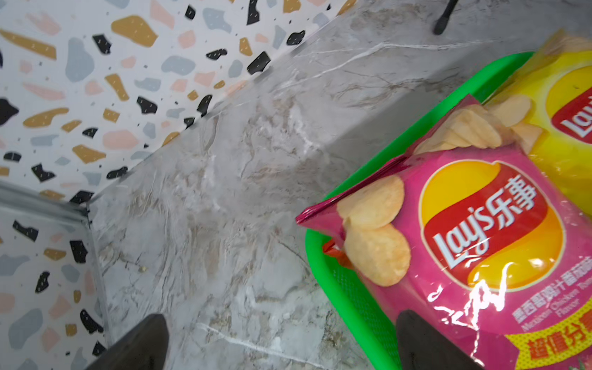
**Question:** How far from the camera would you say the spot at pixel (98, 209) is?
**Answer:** 48.4 cm

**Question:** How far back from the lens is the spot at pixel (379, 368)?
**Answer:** 22.7 cm

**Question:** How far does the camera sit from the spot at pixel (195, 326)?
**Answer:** 36.3 cm

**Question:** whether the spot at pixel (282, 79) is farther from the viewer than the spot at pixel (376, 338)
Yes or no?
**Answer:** yes

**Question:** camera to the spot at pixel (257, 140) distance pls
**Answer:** 46.4 cm

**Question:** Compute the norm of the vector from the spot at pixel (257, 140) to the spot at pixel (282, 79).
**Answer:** 14.5 cm

